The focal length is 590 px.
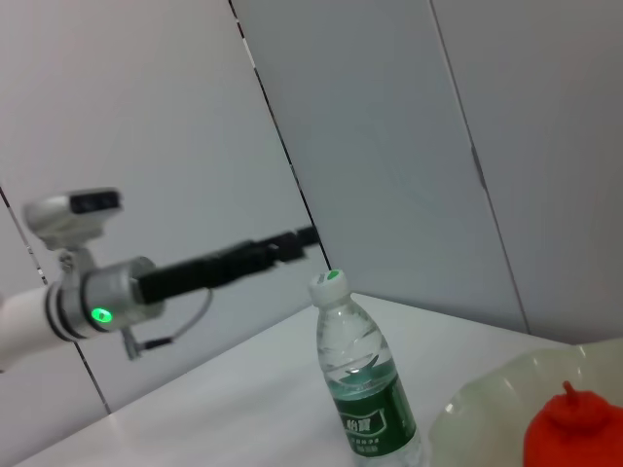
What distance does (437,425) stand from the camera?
0.441 m

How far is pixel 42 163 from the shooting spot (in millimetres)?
783

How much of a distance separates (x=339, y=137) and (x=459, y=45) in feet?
0.863

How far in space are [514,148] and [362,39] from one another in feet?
0.756

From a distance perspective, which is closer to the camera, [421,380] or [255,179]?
[421,380]

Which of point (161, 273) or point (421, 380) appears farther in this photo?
point (421, 380)

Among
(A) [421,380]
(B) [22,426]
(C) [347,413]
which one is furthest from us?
(B) [22,426]

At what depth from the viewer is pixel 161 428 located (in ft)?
2.420

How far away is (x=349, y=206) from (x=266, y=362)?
0.253 meters

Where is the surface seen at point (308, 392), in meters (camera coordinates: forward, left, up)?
(0.693, 0.011, -0.185)

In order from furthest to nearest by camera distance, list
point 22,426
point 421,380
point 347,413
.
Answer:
point 22,426 → point 421,380 → point 347,413

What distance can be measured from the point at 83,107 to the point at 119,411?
16.71 inches

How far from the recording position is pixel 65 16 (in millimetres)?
794

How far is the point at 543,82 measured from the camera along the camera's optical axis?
20.46 inches

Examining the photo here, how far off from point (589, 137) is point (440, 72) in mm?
172

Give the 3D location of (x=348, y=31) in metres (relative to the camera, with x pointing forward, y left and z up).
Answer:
(0.705, -0.037, 0.242)

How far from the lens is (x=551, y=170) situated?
1.809 ft

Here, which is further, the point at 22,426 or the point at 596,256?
the point at 22,426

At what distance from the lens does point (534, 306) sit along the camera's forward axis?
0.644 metres

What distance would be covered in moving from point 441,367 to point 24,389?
0.545 meters

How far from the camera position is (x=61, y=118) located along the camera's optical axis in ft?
2.600

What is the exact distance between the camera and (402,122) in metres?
0.693

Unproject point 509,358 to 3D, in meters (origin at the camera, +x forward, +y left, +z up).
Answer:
(0.607, -0.196, -0.127)
